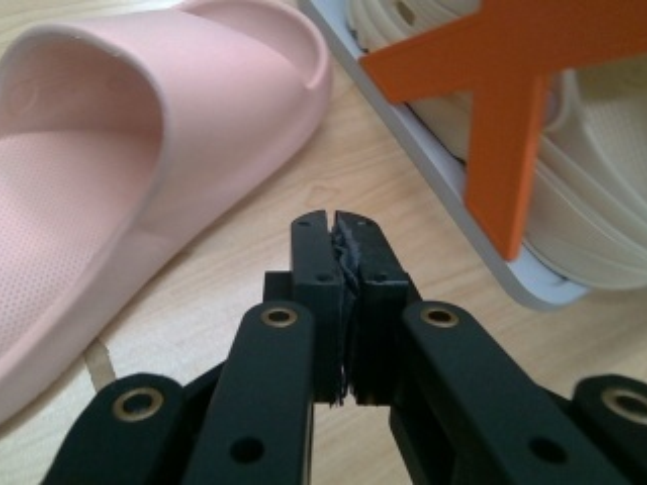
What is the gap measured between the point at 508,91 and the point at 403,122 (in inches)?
2.73

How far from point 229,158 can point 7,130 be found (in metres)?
0.094

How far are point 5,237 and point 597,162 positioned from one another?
0.242 meters

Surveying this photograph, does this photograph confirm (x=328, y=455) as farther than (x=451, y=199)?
No

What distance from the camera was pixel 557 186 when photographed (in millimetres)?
209

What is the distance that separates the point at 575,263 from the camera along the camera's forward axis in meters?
0.219

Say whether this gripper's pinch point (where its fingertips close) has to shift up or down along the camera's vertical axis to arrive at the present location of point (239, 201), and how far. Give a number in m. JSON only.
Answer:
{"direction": "up", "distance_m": 0.022}

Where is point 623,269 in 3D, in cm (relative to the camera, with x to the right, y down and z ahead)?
(13.5, 1.2, 21.0)

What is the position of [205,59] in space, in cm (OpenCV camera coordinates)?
(-4.4, -6.7, 15.8)

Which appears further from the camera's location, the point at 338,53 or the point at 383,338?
the point at 338,53

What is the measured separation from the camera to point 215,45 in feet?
0.548

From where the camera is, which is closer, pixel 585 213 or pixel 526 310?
pixel 585 213

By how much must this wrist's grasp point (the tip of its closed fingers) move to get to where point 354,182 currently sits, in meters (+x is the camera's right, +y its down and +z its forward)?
(0.016, -0.034, 0.128)

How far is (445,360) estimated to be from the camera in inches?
2.57

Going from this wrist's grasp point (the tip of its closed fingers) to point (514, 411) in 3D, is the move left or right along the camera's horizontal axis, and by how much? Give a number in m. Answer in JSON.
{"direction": "right", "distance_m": 0.023}

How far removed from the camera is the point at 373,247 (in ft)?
0.313

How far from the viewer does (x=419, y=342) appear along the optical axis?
0.070 m

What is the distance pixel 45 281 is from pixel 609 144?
271 mm

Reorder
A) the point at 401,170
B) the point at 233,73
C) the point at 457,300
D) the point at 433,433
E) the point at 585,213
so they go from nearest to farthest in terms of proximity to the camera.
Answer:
the point at 433,433 < the point at 233,73 < the point at 585,213 < the point at 457,300 < the point at 401,170

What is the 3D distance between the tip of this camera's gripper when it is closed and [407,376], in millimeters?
43

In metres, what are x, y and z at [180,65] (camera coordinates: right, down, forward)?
(-0.049, -0.061, 0.147)

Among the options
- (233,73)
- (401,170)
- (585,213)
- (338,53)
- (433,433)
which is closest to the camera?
(433,433)

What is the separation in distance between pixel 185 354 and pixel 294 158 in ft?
0.383

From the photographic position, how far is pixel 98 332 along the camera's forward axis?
0.172 meters

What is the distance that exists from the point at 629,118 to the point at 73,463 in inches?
11.23

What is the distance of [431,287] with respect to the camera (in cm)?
22.3

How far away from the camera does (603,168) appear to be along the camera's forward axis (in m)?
0.196
